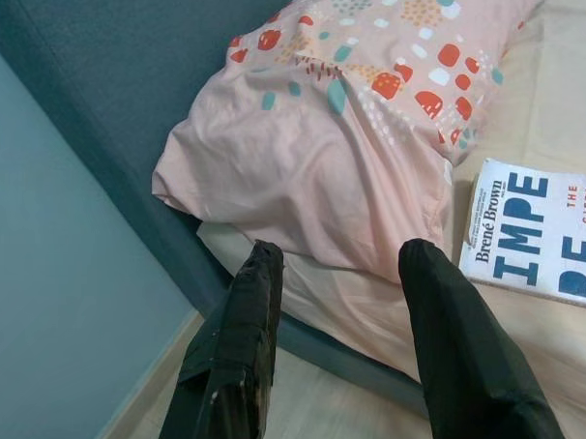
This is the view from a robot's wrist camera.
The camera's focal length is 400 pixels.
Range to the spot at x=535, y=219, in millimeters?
422
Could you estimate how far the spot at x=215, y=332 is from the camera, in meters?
0.072
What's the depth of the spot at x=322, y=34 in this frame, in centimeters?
47.9
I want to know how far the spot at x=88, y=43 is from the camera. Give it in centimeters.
39.4
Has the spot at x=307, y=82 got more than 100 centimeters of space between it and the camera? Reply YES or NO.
NO.
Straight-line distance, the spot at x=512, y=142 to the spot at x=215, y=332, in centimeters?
56.5
